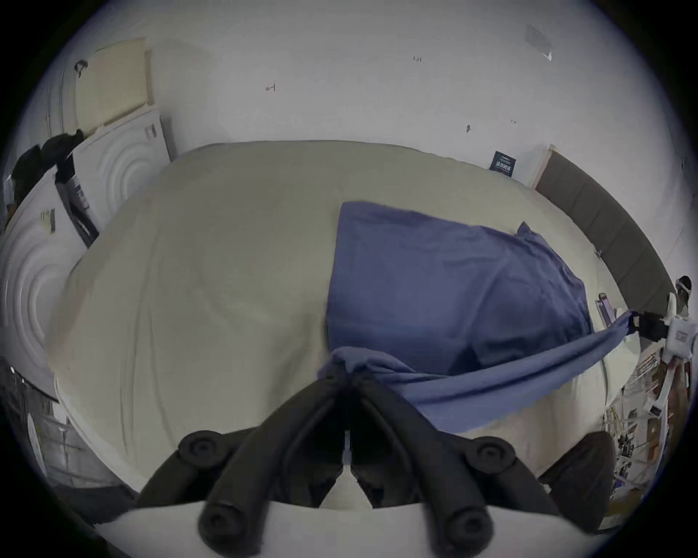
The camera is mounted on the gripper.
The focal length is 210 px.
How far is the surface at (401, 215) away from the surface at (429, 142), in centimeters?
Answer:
Looks like 79.7 centimeters.
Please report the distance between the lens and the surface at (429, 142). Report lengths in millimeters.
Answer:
I'd estimate 844 millimeters.
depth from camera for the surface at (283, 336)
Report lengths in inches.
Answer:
The camera is 9.0 inches from the surface at (283, 336).
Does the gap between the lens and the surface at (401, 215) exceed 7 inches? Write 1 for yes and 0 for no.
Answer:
1
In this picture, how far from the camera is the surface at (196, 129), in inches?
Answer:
The camera is 27.3 inches from the surface at (196, 129).
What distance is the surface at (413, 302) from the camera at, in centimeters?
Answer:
Approximately 25.9 centimeters.
